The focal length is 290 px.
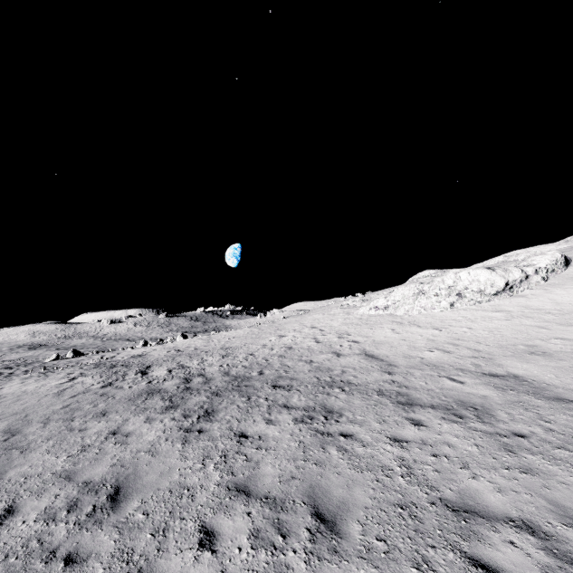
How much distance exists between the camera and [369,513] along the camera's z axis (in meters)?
5.03

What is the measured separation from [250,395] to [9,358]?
6900 centimetres

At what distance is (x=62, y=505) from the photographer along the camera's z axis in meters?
5.60

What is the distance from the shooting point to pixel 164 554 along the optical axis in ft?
14.5

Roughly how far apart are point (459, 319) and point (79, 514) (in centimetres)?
2025

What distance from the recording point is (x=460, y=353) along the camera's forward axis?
13277mm

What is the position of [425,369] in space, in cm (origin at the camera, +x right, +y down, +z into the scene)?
(574, 347, 1196)

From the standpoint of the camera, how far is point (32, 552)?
455 centimetres

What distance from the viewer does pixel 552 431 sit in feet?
22.9

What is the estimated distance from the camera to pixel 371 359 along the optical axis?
14422mm

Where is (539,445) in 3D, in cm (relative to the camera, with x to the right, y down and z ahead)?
(563, 357, 649)

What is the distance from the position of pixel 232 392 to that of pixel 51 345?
93.2 m

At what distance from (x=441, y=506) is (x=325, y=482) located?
82.4 inches

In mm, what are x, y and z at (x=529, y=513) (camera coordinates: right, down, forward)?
(4026, 3786, 4823)

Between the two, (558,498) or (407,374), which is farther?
(407,374)

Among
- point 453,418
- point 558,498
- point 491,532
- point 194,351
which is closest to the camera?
point 491,532

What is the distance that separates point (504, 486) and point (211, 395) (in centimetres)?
947

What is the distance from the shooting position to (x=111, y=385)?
1521cm

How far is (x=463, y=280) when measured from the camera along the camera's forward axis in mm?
20359

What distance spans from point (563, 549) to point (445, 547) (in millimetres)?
1629

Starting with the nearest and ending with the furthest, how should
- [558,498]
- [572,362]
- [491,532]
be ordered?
[491,532]
[558,498]
[572,362]

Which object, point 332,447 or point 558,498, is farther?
point 332,447
